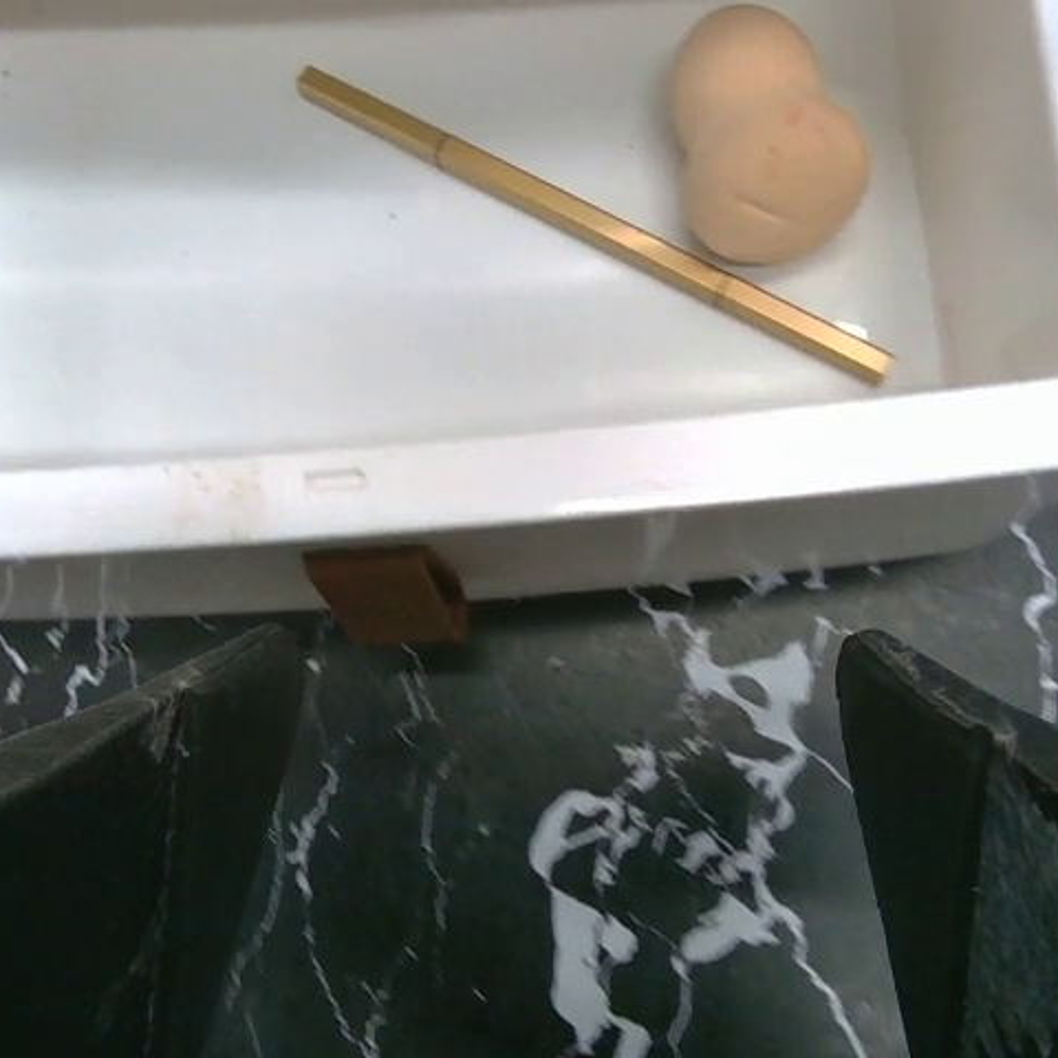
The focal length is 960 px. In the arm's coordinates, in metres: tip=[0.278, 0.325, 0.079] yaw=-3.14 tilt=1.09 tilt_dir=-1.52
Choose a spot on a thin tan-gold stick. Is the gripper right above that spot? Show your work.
Thin tan-gold stick: pixel (726, 292)
Where the gripper would land: (600, 680)
Gap right in the picture: about 0.030 m
Gap up in the picture: about 0.088 m
Picture right, in the arm's axes = (cos(yaw), sin(yaw)) = (cos(-3.14), sin(-3.14)) = (-1.000, -0.002)
Picture up, in the arm's axes = (-sin(yaw), cos(yaw)) = (0.002, -1.000)
Move = gap right * picture right + gap up * picture up = 0.030 * (-1.000, -0.002) + 0.088 * (0.002, -1.000) = (-0.030, -0.088) m
New position = tip + move = (0.278, 0.325) + (-0.030, -0.088) = (0.248, 0.237) m
Distance to move = sqrt((-0.030)^2 + (-0.088)^2) = 0.093 m
Lined up (within 0.02 m)? 0.093 >= 0.02, so no
